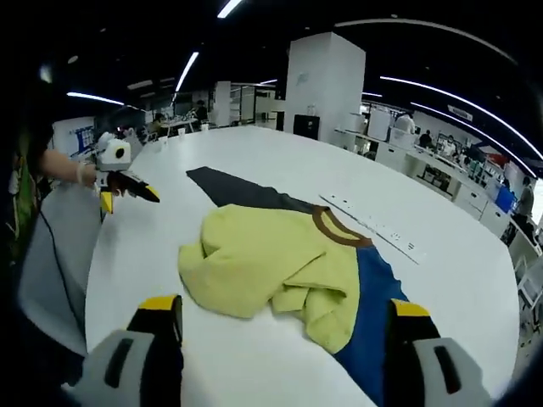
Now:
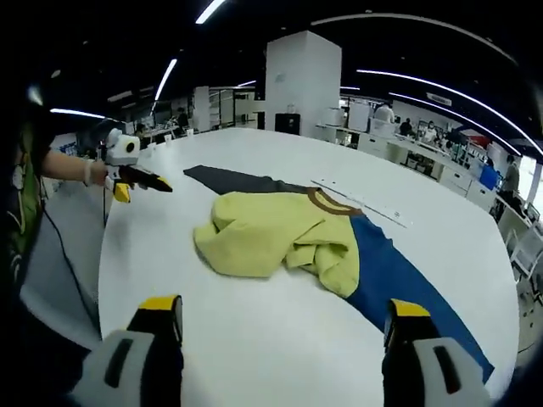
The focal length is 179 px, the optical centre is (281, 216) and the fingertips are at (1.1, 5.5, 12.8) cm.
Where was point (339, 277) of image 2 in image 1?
[330, 329]
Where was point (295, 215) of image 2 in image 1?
[293, 243]
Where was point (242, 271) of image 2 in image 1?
[223, 307]
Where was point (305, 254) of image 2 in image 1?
[295, 297]
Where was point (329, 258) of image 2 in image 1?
[322, 304]
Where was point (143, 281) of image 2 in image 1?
[125, 298]
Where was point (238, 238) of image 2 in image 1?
[225, 268]
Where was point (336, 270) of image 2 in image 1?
[328, 320]
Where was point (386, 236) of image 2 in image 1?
[395, 277]
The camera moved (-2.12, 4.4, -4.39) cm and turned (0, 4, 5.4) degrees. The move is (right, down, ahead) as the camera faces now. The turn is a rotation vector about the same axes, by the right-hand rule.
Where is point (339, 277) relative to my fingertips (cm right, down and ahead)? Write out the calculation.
Same point in image 1: (330, 329)
Lens distortion: too large to triangulate
Depth by eye ≈ 22.1 cm
Right of the camera ≈ 7.8 cm
Down from the camera ≈ 8.2 cm
Offset = (right, down, depth) - fingertips = (7.8, 8.2, 22.1) - (1.1, 5.5, 12.8) = (6.7, 2.7, 9.3) cm
Between the fingers? no
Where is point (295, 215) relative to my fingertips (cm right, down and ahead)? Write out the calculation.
Same point in image 1: (293, 243)
Lens distortion: small
With the camera's turn undone = (293, 243) rotated by (0, -4, -5.4) degrees = (283, 242)
Parallax in y = 242 - 215 = 27 px
Pixels from centre = 242 - 216 = 26 px
Depth = (focal length · move down - pixels from centre · move ahead) / parallax = (179 · 4.4 - 26 · (-4.39)) / 27 = (787.6 - (-114.14)) / 27 = 901.74 / 27 = 33.4 cm
Right of the camera = (x - centre x) · depth / focal length = (295 - 281) · 33.4 / 179 = 2.6 cm
Down from the camera = (y - centre y) · depth / focal length = (215 - 216) · 33.4 / 179 = -0.2 cm
Offset = (right, down, depth) - fingertips = (2.6, -0.2, 33.4) - (1.1, 5.5, 12.8) = (1.5, -5.7, 20.6) cm
Between the fingers? no
